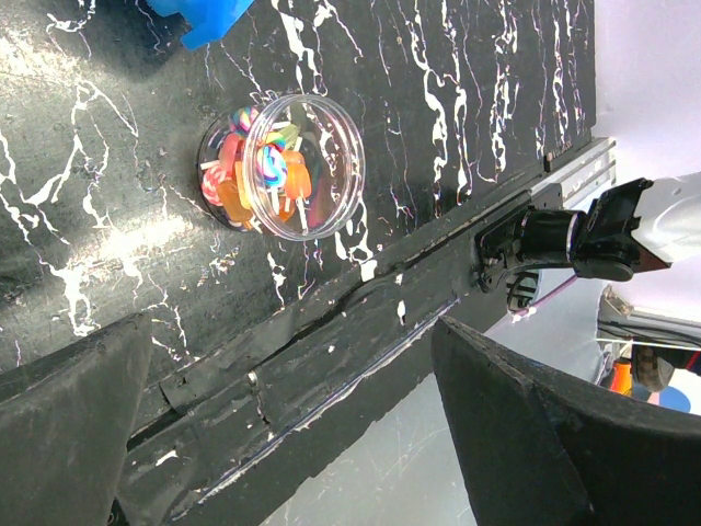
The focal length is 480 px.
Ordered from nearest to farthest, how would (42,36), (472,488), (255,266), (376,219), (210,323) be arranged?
1. (472,488)
2. (42,36)
3. (210,323)
4. (255,266)
5. (376,219)

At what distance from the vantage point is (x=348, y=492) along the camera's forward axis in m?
0.425

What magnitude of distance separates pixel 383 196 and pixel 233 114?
16.2 centimetres

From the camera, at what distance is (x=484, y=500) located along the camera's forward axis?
11.2cm

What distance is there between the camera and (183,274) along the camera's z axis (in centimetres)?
28.4

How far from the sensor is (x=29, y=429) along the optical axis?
0.076 metres

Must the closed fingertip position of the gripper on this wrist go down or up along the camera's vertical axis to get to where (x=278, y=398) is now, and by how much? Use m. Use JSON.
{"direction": "down", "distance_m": 0.084}

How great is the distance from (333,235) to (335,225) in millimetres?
86

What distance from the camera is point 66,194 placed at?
230mm

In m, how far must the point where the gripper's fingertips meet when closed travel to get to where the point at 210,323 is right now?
0.172

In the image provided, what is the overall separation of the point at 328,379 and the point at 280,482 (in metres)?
0.088

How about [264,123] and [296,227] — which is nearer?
[264,123]

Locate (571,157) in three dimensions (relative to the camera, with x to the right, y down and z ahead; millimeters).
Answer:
(299, -144, 682)

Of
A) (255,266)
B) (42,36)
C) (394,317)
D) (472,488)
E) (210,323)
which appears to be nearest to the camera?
(472,488)

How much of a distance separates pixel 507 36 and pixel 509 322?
0.325m

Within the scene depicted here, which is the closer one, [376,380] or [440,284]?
[376,380]

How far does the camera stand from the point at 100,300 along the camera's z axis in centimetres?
24.9

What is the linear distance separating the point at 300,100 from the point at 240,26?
77mm

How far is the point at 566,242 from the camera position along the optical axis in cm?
52.9

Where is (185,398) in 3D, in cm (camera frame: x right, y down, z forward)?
(-10.9, 8.9, 30.1)

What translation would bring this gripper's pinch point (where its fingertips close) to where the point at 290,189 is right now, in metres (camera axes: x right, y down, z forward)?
(-0.017, -0.064, 0.137)

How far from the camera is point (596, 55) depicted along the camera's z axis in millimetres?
695

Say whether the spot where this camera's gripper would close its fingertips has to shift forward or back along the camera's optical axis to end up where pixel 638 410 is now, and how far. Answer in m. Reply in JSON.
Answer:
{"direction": "back", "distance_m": 0.068}

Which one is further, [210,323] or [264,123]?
[210,323]

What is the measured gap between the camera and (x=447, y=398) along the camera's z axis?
0.138 m

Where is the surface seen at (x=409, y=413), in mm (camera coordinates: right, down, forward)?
(57, 149, 475)

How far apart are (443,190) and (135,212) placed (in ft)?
0.990
